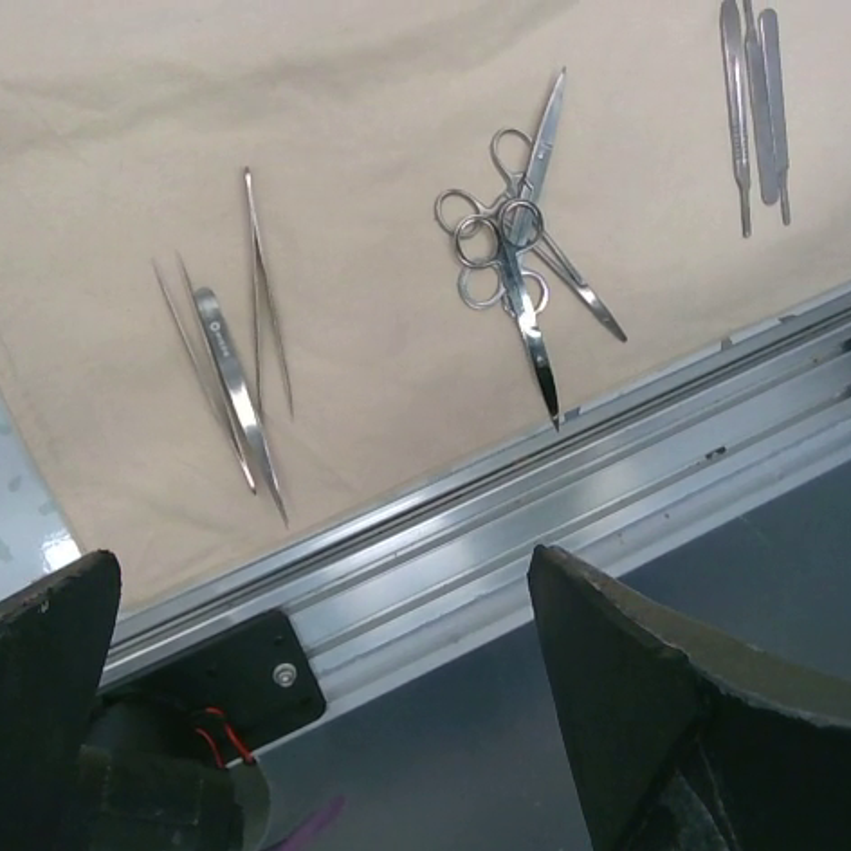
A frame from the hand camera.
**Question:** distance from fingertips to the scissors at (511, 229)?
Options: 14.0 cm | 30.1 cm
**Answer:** 30.1 cm

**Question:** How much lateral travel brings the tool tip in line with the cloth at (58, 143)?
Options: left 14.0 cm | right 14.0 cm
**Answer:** left 14.0 cm

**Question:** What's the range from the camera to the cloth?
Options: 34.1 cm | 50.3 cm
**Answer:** 34.1 cm

